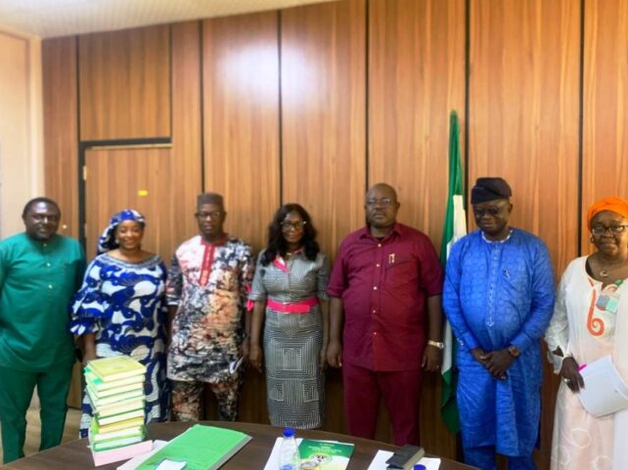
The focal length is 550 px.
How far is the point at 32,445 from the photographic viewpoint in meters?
3.71

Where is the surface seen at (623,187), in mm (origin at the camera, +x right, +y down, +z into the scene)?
(1672, -259, 2944)

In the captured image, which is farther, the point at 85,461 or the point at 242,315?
the point at 242,315

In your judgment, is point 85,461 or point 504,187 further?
point 504,187

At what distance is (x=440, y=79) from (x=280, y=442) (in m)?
2.34

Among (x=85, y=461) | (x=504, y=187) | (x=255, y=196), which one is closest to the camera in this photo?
(x=85, y=461)

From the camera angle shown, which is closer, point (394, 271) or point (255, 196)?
point (394, 271)

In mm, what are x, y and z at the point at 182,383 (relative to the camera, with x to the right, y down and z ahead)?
(-799, 903, 3317)

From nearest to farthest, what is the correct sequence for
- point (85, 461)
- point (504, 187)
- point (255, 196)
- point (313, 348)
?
point (85, 461), point (504, 187), point (313, 348), point (255, 196)

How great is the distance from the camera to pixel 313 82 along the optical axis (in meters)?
3.63

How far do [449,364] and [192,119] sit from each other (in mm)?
2448

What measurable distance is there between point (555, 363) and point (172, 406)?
2231mm

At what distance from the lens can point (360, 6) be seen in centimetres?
348

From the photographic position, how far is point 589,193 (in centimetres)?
301

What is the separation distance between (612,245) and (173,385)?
2.53 meters

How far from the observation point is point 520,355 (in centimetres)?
258

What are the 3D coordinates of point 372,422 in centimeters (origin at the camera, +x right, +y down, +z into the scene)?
(33, 106, 308)

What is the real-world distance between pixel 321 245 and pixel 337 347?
30.0 inches

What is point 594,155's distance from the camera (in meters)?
3.00

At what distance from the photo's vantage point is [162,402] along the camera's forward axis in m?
3.40

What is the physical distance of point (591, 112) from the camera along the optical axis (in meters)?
2.99

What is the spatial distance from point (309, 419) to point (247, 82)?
7.45 feet

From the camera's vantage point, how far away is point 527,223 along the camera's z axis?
10.3 feet
